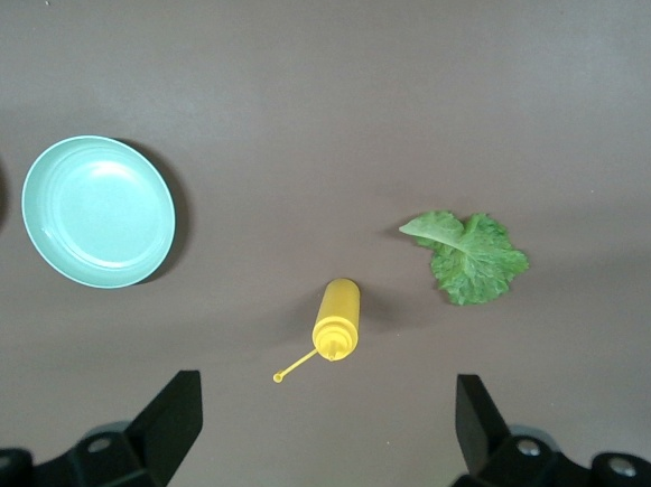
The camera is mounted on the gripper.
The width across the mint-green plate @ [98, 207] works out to 8 in.
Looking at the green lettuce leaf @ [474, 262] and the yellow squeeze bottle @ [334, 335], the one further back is the green lettuce leaf.
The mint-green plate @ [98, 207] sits 22 in from the camera.
